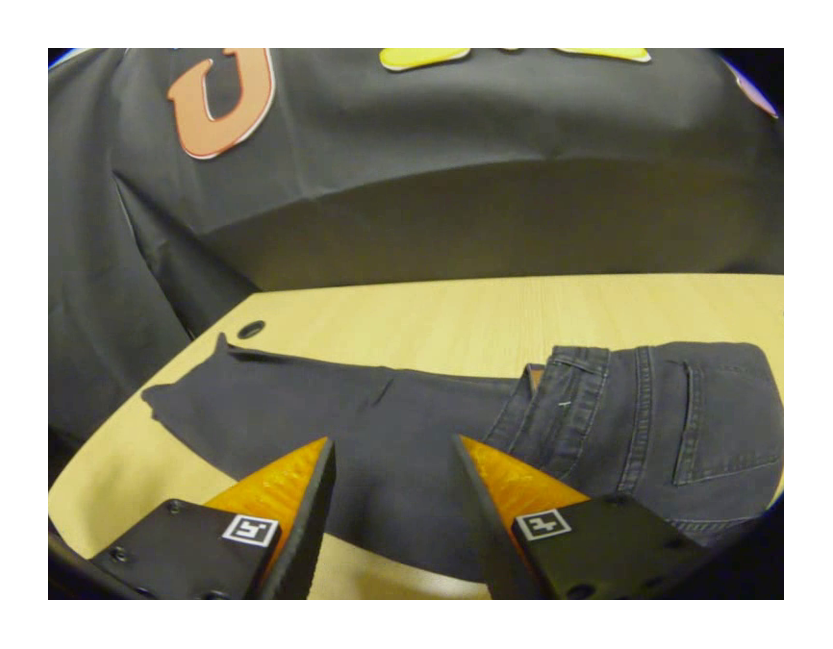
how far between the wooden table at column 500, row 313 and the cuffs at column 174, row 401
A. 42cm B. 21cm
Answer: A
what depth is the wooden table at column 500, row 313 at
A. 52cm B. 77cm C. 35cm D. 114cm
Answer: C
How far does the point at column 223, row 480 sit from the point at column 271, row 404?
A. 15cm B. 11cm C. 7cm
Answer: B
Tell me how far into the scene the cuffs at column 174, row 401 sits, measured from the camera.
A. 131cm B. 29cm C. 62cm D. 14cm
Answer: B
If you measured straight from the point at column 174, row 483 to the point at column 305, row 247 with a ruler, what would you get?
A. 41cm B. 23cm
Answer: A
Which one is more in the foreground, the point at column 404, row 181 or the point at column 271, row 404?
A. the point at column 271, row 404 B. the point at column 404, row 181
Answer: A
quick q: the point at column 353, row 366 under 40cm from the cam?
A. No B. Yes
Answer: B
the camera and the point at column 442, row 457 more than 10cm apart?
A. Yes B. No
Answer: A
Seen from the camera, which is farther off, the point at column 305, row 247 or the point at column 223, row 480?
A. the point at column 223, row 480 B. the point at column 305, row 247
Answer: B
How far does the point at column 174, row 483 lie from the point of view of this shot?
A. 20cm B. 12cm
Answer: A
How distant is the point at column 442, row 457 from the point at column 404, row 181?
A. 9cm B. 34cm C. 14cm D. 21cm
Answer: B
